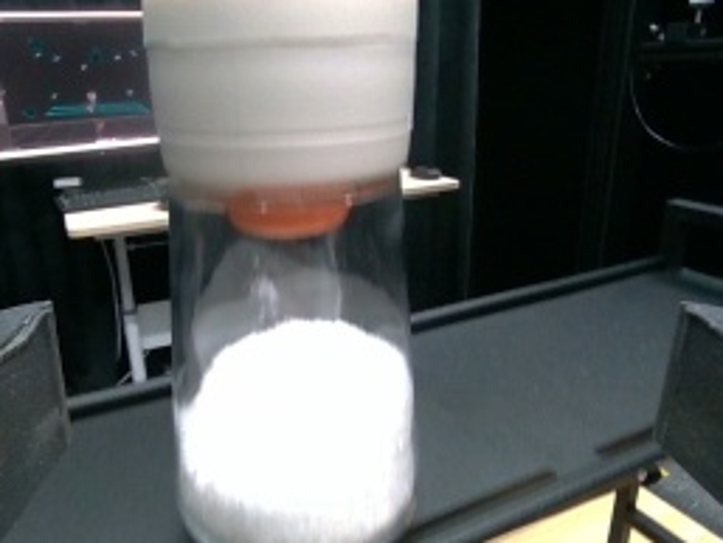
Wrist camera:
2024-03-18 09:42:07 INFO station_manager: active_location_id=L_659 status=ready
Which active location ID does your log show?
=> The log shows the active location ID as L_659.
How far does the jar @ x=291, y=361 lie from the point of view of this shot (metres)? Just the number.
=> 0.131
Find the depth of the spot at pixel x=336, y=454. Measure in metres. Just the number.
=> 0.138
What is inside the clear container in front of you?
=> A white grainy substance
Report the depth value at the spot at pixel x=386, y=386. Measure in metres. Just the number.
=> 0.144
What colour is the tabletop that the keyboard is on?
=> The tabletop under the keyboard is a light cream colour.
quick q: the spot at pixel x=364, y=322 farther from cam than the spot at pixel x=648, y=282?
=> No.
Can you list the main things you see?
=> Clear container, keyboard, desk, screen, black table
